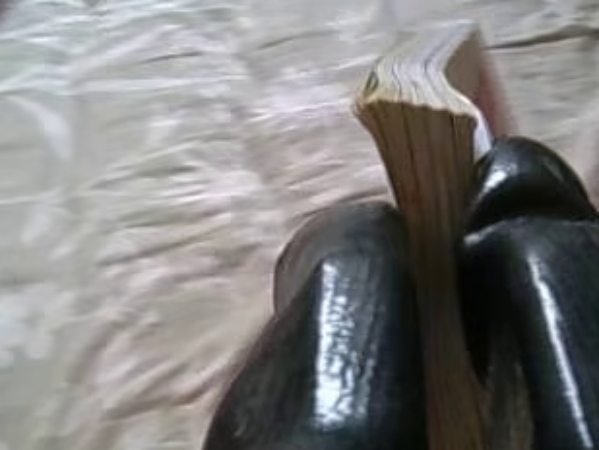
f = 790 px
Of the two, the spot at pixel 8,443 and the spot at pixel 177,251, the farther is the spot at pixel 177,251.
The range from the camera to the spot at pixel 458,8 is 696 millimetres.
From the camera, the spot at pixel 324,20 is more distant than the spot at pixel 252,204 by 148 millimetres.
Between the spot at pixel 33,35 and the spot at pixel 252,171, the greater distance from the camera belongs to the spot at pixel 33,35.
